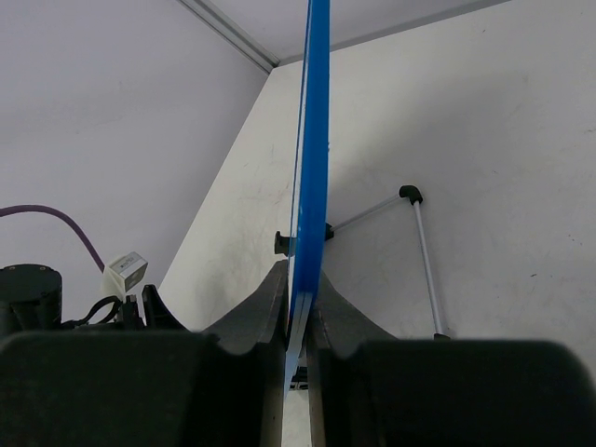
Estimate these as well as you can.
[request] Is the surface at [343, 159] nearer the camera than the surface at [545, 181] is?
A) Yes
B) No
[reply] B
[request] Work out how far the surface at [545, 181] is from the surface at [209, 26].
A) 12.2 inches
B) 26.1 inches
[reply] B
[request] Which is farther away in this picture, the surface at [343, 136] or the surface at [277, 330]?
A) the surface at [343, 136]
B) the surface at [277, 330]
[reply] A
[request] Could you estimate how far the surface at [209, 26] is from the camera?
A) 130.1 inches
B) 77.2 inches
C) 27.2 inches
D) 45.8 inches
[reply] C
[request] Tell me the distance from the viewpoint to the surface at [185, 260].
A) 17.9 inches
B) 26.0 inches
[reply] B
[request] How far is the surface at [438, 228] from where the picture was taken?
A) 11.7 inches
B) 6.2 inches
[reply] A
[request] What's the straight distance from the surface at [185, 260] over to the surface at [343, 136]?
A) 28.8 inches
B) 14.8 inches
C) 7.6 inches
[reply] B
